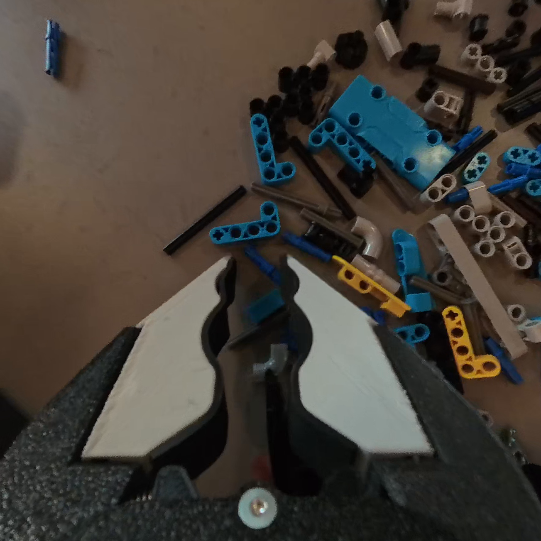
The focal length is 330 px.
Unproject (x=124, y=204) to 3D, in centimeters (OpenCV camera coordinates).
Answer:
(-6.9, -3.0, 15.9)

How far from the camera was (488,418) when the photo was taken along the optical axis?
0.143 metres

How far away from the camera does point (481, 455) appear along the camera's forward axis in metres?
0.061

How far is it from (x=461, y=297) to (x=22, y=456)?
0.161 meters

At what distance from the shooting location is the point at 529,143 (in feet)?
0.546

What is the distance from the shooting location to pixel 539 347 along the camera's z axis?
0.154 metres

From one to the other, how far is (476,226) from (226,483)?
0.540 feet

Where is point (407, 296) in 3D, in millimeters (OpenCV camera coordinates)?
(61, 13, 150)

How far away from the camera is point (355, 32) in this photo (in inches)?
6.49

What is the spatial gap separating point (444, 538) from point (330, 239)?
0.393ft

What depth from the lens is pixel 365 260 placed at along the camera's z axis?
0.158m

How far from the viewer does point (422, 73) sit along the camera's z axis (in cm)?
17.0

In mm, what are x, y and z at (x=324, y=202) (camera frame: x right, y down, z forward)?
(25, -31, 161)

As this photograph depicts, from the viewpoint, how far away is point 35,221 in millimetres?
157

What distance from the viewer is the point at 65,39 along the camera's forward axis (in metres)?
0.168
